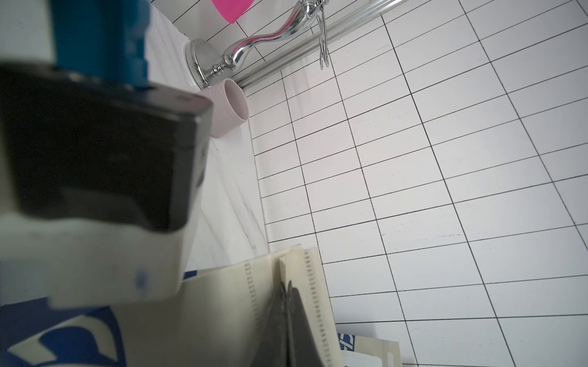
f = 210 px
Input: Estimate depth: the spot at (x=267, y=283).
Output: The camera is 0.096 m from the spot at (x=267, y=283).
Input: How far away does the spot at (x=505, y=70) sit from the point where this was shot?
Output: About 0.452 m.
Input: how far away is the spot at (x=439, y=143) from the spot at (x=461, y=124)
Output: ~0.058 m
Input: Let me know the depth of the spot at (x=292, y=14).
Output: 0.432 m.
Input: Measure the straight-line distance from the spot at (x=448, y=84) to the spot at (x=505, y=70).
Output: They're about 0.104 m apart.
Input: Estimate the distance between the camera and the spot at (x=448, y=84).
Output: That's 0.491 m.
